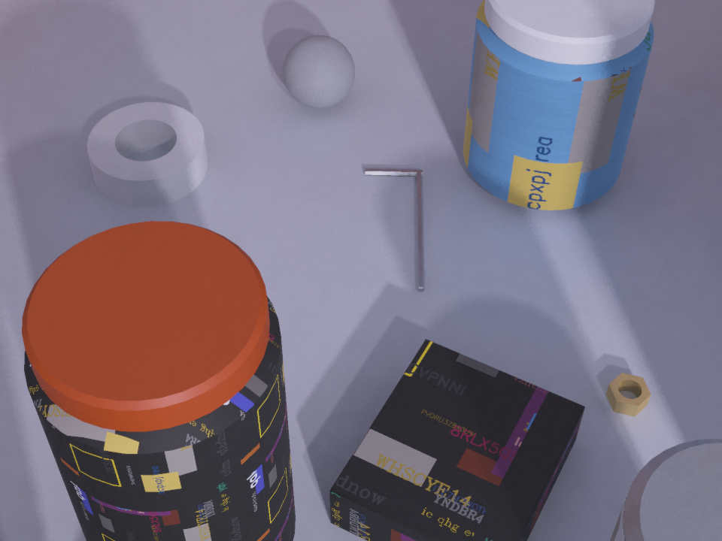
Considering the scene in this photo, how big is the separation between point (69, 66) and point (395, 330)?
26.8 centimetres

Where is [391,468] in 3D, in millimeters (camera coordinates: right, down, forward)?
(12, 78, 439)

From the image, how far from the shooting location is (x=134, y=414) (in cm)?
31.9

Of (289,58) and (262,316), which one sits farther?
(289,58)

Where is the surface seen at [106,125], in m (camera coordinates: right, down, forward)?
(-0.134, -0.076, 0.584)

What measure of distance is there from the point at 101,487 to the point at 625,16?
0.310 metres

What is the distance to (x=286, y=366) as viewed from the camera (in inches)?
19.91

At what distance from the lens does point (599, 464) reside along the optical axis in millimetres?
473

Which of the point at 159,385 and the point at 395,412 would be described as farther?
the point at 395,412

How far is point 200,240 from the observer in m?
0.359

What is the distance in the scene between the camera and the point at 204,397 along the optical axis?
0.324 meters

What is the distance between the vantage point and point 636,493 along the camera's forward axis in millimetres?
328

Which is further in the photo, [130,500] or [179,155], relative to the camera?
[179,155]

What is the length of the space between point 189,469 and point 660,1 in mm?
482

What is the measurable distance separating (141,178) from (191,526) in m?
0.239

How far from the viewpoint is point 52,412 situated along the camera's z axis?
1.103 feet

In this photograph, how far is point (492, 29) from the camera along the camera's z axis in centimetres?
51.3
